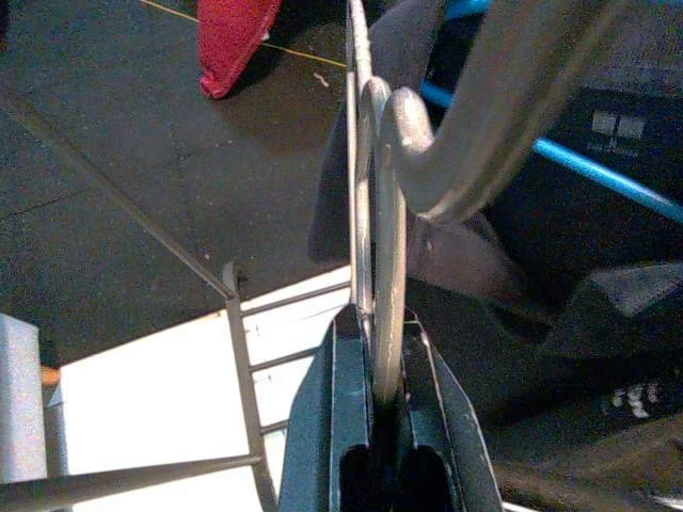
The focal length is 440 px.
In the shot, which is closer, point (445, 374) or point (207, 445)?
point (445, 374)

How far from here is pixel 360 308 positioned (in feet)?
0.327

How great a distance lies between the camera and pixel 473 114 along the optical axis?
59 millimetres

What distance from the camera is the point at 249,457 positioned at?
2.250 feet

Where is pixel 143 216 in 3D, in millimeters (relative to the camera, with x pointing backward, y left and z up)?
(-573, 266, 55)

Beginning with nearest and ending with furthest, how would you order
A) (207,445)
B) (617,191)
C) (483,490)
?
(483,490) < (617,191) < (207,445)

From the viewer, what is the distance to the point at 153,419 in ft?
2.660

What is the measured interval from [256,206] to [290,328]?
298 millimetres

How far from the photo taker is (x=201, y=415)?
2.670 ft

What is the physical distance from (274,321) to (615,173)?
0.754 meters

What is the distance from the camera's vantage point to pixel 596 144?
0.185 m

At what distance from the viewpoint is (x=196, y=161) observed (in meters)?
1.059

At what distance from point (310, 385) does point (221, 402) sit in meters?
0.821

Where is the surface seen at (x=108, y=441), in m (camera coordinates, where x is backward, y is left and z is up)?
(-0.797, 0.435, -0.335)

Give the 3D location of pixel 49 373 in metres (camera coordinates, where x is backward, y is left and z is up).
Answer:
(-0.849, 0.578, -0.226)

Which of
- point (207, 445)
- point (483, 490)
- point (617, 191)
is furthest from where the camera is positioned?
point (207, 445)

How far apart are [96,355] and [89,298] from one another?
131mm

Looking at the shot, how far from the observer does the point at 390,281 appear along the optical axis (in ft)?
0.226

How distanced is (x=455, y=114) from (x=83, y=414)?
3.162 feet

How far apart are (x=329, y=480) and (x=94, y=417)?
3.035 ft

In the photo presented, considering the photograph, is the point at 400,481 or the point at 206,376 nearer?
the point at 400,481

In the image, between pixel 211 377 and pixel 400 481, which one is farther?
pixel 211 377

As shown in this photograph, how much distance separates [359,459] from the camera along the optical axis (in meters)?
0.066
